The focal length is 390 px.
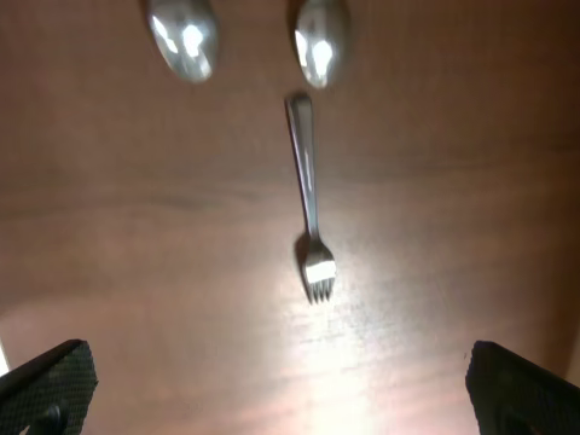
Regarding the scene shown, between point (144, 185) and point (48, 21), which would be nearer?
point (48, 21)

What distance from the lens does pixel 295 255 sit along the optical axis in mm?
346

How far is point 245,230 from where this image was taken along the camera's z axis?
326 millimetres

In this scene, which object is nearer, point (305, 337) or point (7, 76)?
point (7, 76)

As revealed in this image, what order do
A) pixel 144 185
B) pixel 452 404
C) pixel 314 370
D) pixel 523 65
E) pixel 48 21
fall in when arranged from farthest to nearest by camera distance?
pixel 452 404 > pixel 314 370 > pixel 523 65 > pixel 144 185 > pixel 48 21

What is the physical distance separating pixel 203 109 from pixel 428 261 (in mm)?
254

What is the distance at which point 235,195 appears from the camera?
313 millimetres

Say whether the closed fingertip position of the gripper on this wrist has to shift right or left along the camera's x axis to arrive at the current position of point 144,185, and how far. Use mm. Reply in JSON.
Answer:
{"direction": "left", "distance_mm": 106}

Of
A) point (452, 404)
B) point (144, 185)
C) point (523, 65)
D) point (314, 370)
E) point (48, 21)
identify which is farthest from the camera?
point (452, 404)

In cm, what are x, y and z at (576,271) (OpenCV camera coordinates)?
(32.1, 6.0, 44.6)

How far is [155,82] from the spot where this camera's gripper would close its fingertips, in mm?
235

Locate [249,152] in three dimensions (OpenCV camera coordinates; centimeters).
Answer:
(-3.2, -5.0, 30.4)

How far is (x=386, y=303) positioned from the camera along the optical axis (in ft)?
1.28

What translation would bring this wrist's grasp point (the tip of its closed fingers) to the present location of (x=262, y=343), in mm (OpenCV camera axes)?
(-23, 85, 276)

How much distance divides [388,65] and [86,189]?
0.814ft

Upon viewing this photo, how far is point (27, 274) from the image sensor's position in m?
0.29

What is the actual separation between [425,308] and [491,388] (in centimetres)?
34.0

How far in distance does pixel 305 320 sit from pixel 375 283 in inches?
2.99

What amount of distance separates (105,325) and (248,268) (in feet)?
0.42

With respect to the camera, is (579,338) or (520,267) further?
(579,338)

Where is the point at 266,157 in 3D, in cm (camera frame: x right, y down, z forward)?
(-1.9, -4.7, 30.8)

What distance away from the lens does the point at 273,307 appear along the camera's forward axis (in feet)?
1.18

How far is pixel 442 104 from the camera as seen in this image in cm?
33.2

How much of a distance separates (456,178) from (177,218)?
249 mm

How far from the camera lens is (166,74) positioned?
0.883 feet

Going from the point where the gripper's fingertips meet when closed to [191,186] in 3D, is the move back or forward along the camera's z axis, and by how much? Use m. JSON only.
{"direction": "forward", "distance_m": 0.206}

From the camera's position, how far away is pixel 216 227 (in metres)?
0.32
